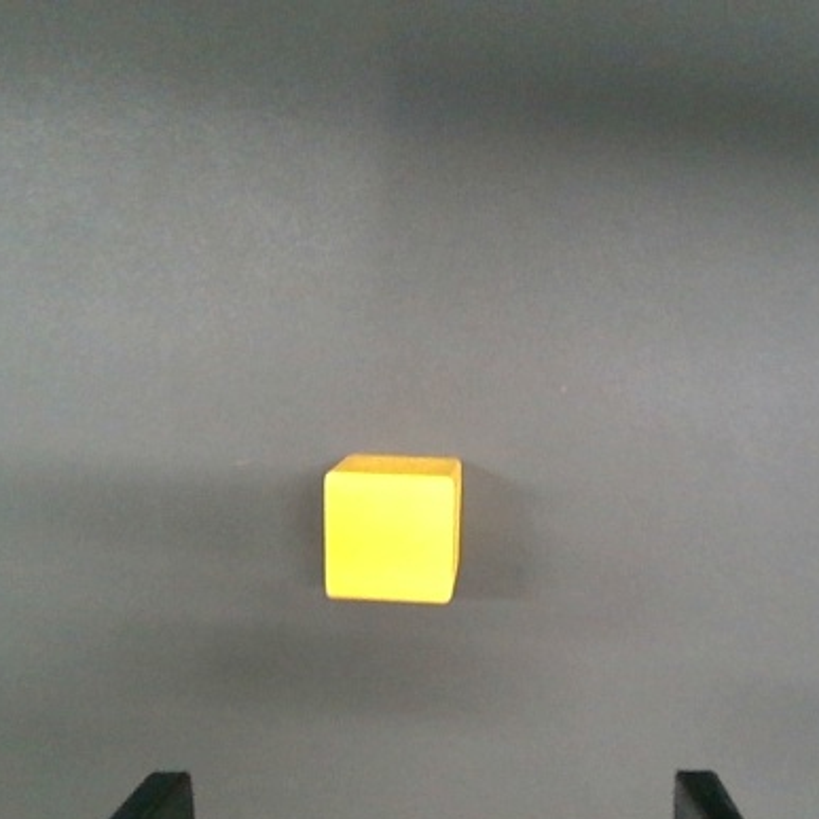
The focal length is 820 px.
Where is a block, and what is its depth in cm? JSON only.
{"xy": [392, 506], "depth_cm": 31.1}
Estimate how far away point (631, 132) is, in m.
0.33
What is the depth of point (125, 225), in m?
0.34
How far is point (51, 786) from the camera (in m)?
0.40
